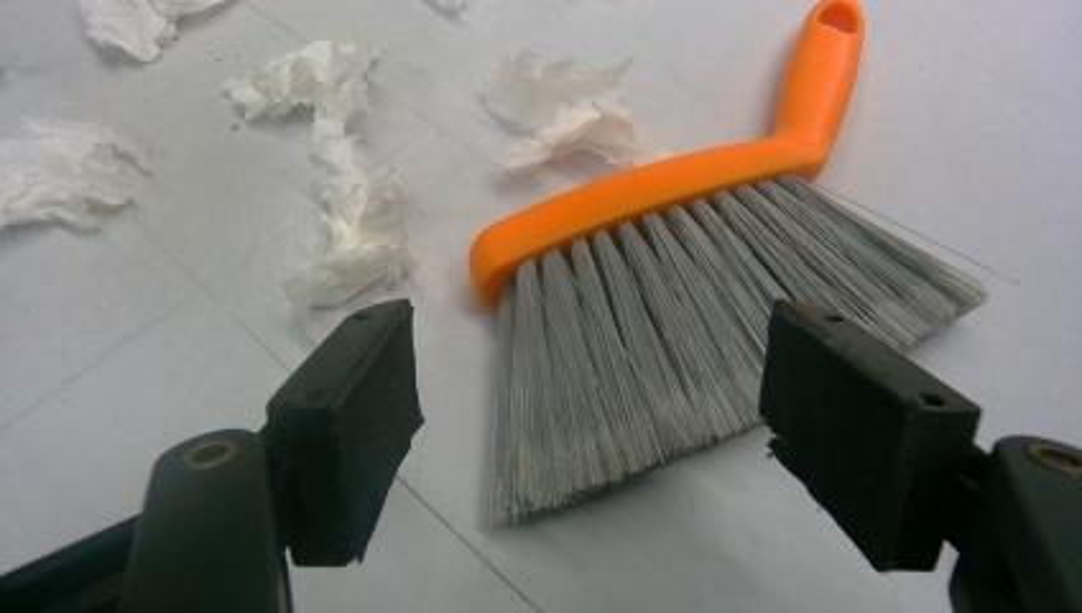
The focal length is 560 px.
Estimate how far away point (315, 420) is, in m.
0.067
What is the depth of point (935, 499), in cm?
6.7
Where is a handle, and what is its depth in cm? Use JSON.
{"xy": [669, 182], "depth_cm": 16.1}
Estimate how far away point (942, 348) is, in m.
0.159
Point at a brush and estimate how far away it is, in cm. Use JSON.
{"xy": [636, 274], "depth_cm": 14.9}
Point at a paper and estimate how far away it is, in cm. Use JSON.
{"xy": [70, 164], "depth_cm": 17.6}
